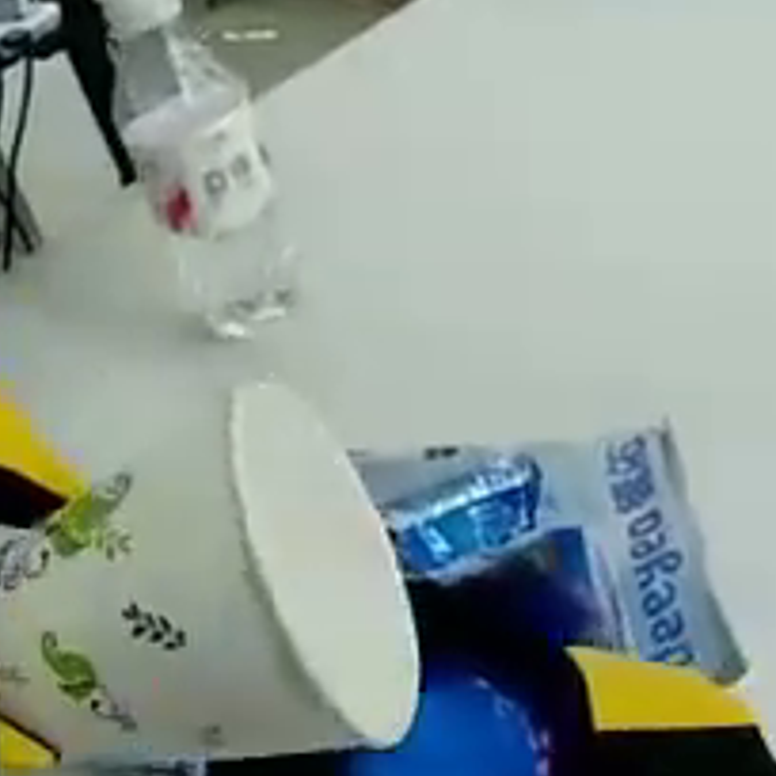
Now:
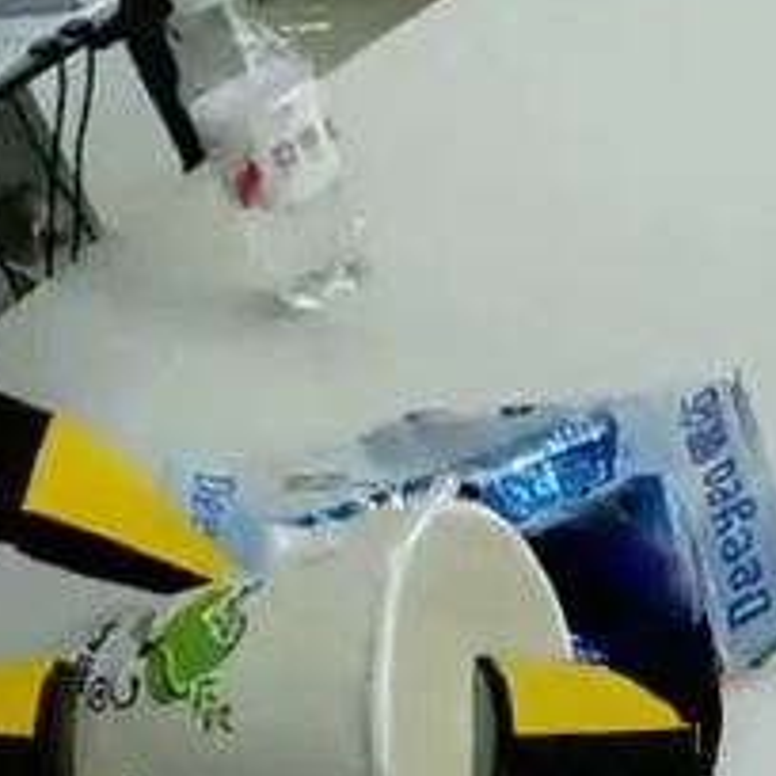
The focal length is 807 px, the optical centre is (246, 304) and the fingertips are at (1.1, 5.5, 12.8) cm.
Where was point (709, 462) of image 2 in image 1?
[634, 512]
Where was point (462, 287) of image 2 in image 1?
[392, 319]
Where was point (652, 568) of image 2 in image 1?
[570, 619]
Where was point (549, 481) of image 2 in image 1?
[470, 527]
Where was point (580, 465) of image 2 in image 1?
[501, 512]
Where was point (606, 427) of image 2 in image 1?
[530, 474]
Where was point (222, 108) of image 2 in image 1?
[154, 132]
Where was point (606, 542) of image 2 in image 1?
[524, 591]
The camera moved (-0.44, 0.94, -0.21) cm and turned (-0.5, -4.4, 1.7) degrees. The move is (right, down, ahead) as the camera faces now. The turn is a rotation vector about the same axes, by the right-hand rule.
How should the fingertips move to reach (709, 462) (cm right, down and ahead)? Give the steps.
Same point in image 1: (634, 512)
Lens distortion: large, but it has little effect on this depth
With the camera's turn undone = (634, 512) rotated by (0.5, 4.4, -1.7) degrees = (719, 500)
Shift in y = 500 - 462 = 38 px
Pixels from centre = 500 - 304 = 196 px
Depth = (focal length * move down - pixels from centre * move ahead) / shift = (807 * 0.94 - 196 * (-0.21)) / 38 = (758.58 - (-41.16)) / 38 = 799.74 / 38 = 21.0 cm
Right of the camera ~ 13.8 cm
Down from the camera ~ 4.8 cm
Offset = (right, down, depth) - fingertips = (13.8, 4.8, 21.0) - (1.1, 5.5, 12.8) = (12.7, -0.7, 8.2) cm
Would closing now pinch that exact spot? no
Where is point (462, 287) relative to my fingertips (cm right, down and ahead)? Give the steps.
Same point in image 1: (392, 319)
Lens distortion: too large to triangulate
Depth by eye ~ 36.8 cm
Right of the camera ~ 10.1 cm
Down from the camera ~ -0.8 cm
Offset = (right, down, depth) - fingertips = (10.1, -0.8, 36.8) - (1.1, 5.5, 12.8) = (9.0, -6.3, 24.0) cm
Would closing now pinch that exact spot? no
